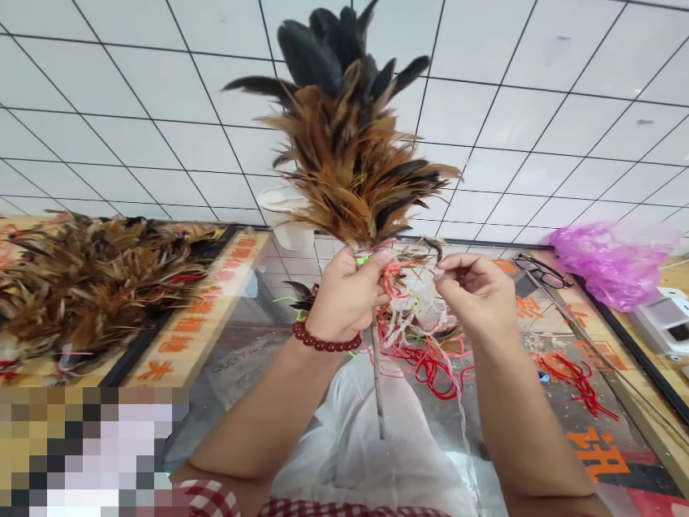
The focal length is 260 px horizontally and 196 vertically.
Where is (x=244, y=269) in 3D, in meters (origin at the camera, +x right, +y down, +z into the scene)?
(-0.189, 0.029, 0.543)

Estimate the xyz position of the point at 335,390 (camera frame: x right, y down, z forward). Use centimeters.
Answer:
(-1.6, 35.1, 50.6)

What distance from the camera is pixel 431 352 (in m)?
0.360

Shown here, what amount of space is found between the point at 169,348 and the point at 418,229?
53.0 cm

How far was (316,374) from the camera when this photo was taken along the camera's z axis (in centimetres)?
22.7

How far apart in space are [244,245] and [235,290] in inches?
5.83

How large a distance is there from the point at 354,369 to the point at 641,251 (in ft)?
2.103

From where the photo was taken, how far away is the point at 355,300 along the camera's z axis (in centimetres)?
21.4

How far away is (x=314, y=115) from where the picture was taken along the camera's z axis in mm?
205

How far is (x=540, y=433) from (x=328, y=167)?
36.5 cm

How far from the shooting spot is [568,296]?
469 mm

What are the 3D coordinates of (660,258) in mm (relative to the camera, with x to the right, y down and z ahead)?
(606, -1, 396)

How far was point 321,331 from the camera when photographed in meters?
0.214

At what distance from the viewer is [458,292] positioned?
0.208m

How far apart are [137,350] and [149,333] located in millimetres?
30

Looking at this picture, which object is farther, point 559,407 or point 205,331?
point 205,331

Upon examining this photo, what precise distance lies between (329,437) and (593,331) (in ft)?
1.816

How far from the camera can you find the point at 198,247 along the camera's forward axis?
570 mm

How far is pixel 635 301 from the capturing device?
0.409 metres
